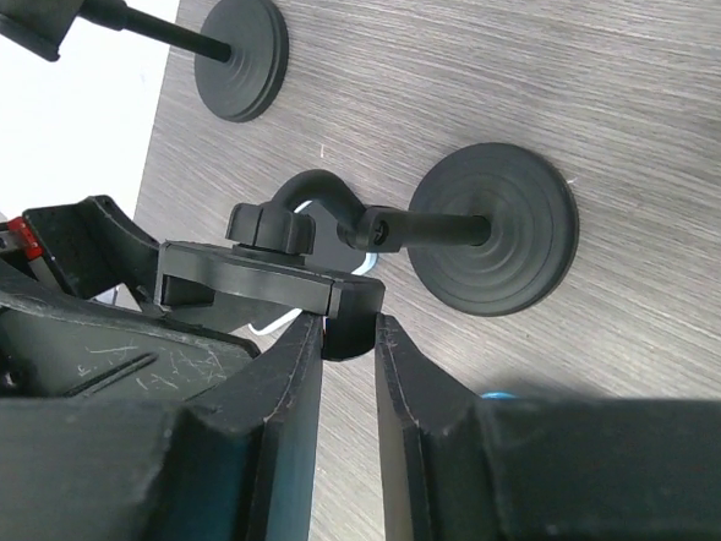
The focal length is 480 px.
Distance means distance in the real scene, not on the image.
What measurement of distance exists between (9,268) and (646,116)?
308mm

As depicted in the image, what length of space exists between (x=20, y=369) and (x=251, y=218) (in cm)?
10.0

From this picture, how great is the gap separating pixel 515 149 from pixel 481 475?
287 mm

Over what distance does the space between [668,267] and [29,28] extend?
390mm

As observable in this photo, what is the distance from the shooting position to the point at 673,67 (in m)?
0.253

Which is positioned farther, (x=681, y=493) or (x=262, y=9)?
(x=262, y=9)

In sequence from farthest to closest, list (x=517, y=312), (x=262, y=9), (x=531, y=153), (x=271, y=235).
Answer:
(x=262, y=9) → (x=517, y=312) → (x=531, y=153) → (x=271, y=235)

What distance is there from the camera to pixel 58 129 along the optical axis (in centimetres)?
52.0

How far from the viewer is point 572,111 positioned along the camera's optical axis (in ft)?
0.927

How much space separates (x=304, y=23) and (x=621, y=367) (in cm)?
34.8

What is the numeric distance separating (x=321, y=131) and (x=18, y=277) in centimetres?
27.0

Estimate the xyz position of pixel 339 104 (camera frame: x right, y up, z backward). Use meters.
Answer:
(-0.017, 0.132, -0.379)

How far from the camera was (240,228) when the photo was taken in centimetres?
15.1

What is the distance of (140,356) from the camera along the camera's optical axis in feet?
0.548

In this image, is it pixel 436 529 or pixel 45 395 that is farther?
pixel 45 395

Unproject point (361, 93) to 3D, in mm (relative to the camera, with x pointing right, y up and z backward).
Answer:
(1, 136, -366)

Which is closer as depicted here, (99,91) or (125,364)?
(125,364)

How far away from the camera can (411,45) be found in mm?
339

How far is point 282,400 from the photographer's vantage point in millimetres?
78

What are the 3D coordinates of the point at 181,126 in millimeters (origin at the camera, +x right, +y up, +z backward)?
(-187, 150, -496)

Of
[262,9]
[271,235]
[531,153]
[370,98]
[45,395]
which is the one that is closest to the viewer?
[271,235]

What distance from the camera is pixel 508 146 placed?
294 mm

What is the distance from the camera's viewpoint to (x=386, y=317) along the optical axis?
13.4 cm
